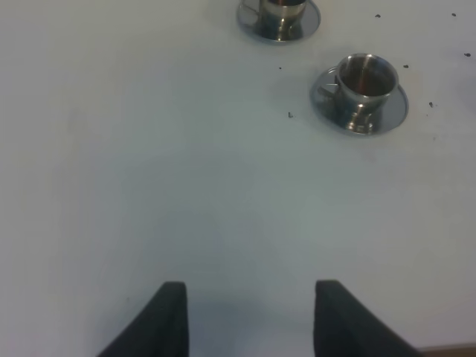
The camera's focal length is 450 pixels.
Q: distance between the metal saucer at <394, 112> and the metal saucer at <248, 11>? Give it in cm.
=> 20.2
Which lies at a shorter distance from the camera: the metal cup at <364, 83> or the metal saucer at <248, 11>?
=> metal cup
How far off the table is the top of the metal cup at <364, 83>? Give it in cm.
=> 4.5
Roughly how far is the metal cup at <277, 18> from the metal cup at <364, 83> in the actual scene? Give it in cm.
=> 12.7
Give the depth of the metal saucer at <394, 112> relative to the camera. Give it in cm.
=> 44.0
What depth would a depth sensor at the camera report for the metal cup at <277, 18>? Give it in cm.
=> 49.0
